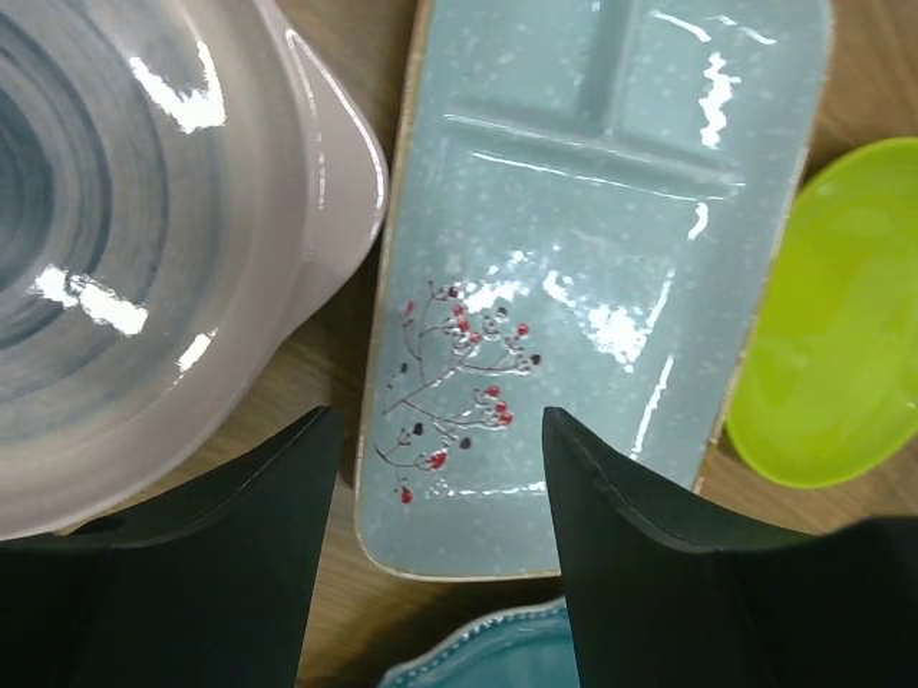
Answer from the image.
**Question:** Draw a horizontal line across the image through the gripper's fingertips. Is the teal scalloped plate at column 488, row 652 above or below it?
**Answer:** below

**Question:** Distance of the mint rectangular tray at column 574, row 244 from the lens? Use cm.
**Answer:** around 18.5 cm

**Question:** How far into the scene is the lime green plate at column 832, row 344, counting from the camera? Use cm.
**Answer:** around 24.9 cm

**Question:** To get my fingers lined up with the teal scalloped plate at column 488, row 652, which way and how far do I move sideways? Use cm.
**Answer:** right: 1.7 cm

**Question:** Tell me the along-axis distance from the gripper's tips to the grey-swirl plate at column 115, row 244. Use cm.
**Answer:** around 2.9 cm

